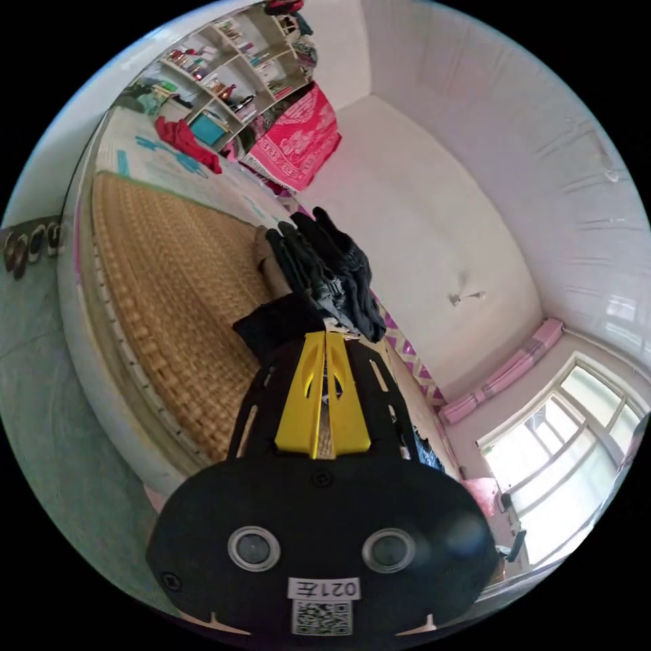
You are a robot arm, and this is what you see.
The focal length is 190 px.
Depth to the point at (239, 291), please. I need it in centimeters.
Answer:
34.5 cm
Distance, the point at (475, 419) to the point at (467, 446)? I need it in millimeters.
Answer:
433 mm
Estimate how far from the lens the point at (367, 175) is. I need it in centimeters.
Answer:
211.0 cm
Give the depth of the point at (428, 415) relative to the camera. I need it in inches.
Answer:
67.0 in
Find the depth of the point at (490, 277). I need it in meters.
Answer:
2.019 m
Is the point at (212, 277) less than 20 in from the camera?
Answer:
Yes
